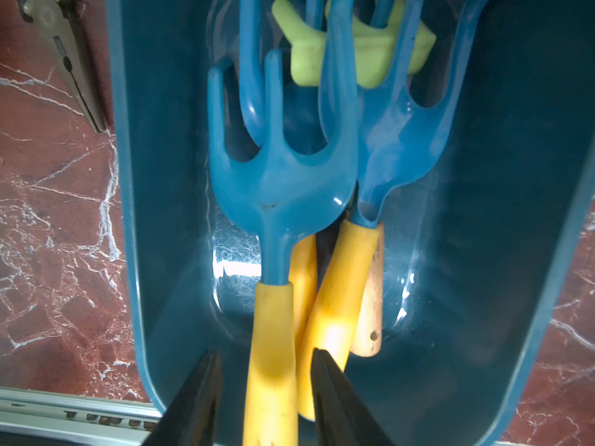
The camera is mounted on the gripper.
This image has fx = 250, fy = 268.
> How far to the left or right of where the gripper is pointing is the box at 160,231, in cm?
left: 5.1 cm
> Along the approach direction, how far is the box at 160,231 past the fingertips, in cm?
approximately 4.4 cm
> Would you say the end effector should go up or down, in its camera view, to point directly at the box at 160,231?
up
